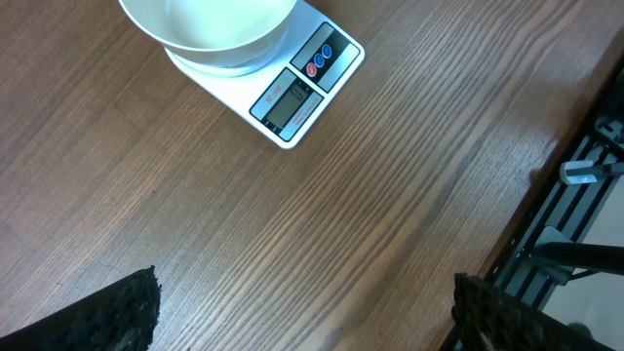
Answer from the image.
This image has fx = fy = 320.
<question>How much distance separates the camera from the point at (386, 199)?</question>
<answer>Approx. 35.9 cm.</answer>
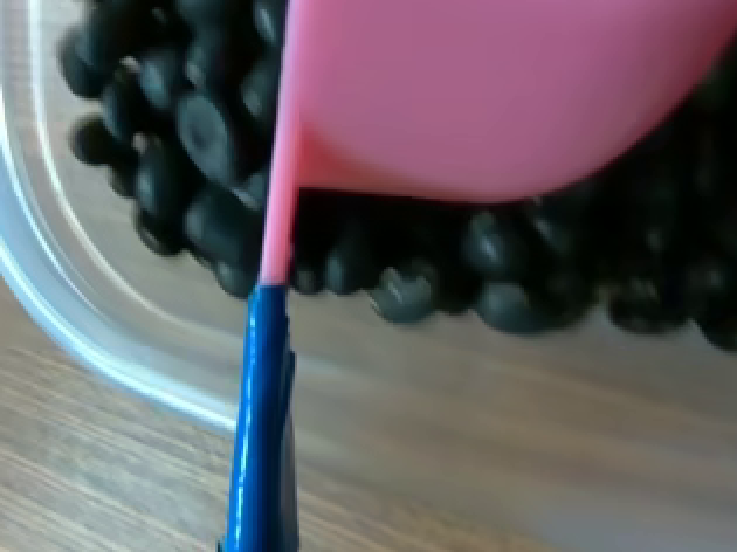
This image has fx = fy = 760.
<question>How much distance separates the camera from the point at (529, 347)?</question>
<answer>Approx. 14.9 cm.</answer>
